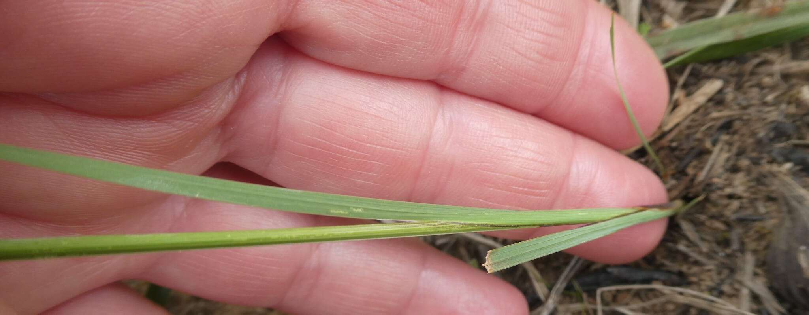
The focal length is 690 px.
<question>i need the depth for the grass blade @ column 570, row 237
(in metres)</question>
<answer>Somewhere near 0.114 metres.</answer>
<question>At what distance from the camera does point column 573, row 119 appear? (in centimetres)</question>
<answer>Approximately 14.3 centimetres.</answer>
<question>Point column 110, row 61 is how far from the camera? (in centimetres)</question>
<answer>It's about 9.7 centimetres away.</answer>
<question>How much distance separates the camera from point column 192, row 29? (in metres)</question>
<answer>Looks like 0.100 metres.</answer>
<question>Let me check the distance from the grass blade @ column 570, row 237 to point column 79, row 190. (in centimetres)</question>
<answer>It comes to 8.0 centimetres.</answer>
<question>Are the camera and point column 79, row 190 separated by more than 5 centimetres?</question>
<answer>yes</answer>
